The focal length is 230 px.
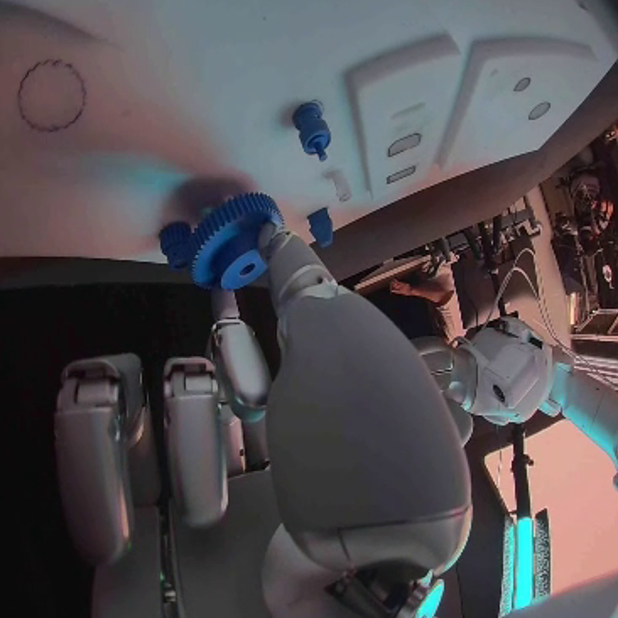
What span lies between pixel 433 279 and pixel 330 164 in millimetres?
1651

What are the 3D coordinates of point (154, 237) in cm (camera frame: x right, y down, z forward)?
(-9.8, -3.9, 12.3)

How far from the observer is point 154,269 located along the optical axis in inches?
6.50

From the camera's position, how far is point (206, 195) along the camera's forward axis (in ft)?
0.379

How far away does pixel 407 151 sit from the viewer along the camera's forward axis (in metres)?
0.131

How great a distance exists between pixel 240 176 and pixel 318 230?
0.089 m

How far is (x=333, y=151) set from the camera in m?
0.124

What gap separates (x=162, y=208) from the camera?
0.345ft

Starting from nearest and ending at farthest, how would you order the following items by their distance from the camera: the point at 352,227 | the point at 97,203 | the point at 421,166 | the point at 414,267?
the point at 97,203 → the point at 421,166 → the point at 352,227 → the point at 414,267

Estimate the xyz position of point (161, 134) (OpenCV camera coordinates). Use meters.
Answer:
(-0.055, -0.056, 0.067)

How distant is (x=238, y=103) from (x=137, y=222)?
0.078m

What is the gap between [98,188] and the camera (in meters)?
0.068

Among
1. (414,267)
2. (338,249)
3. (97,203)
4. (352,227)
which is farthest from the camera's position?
(414,267)

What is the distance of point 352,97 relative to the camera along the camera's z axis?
3.39 inches

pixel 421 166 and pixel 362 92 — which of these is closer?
pixel 362 92

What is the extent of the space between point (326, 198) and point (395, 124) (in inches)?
3.15

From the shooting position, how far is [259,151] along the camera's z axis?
103 millimetres

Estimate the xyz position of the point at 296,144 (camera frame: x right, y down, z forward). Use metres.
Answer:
(-0.005, -0.069, 0.109)

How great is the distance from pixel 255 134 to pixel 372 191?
11.3cm

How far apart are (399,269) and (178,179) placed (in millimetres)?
1682

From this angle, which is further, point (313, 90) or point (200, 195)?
point (200, 195)

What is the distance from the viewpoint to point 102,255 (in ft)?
0.346

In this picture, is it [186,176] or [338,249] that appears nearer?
[186,176]
